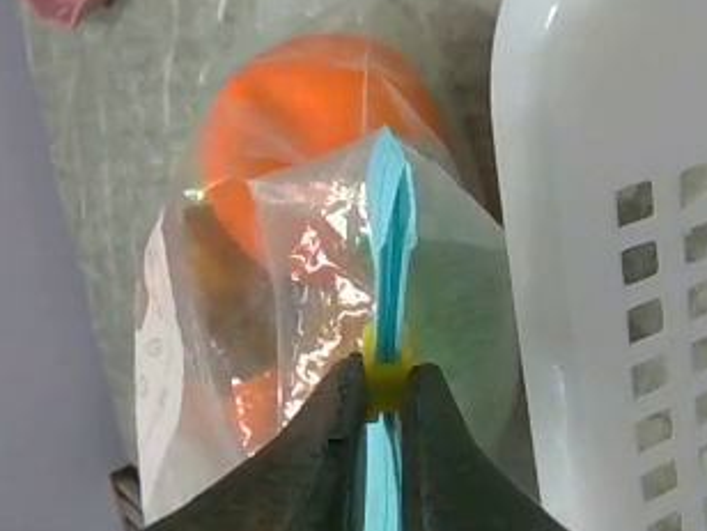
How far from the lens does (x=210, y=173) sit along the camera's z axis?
259 millimetres

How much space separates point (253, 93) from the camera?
0.264m

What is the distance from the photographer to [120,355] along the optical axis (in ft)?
2.342

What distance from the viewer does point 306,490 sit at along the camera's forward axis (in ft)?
0.295

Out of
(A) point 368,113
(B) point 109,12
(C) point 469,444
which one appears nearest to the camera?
(C) point 469,444

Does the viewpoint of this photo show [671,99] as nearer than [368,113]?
Yes

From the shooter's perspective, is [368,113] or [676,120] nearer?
[676,120]

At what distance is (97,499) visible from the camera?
2.666 feet

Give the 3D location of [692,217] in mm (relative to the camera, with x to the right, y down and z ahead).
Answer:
(59, -8, 153)

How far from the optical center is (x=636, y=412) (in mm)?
156

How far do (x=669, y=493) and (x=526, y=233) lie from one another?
58mm

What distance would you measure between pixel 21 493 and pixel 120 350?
0.556 feet

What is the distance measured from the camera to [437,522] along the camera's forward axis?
8.0cm

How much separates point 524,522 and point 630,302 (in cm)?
8.0

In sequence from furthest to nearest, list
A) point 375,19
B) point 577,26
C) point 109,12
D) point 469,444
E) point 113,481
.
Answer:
1. point 113,481
2. point 109,12
3. point 375,19
4. point 577,26
5. point 469,444

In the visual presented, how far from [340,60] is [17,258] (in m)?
0.552

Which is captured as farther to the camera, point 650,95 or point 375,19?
point 375,19

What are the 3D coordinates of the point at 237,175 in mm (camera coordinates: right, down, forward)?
(-31, -25, 251)

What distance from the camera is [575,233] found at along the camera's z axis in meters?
0.145

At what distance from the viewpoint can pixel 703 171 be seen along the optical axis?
15.1cm

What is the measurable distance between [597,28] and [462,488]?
0.074m

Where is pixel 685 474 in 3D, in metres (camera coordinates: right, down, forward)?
(0.061, 0.039, 0.162)

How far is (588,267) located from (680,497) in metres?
0.051
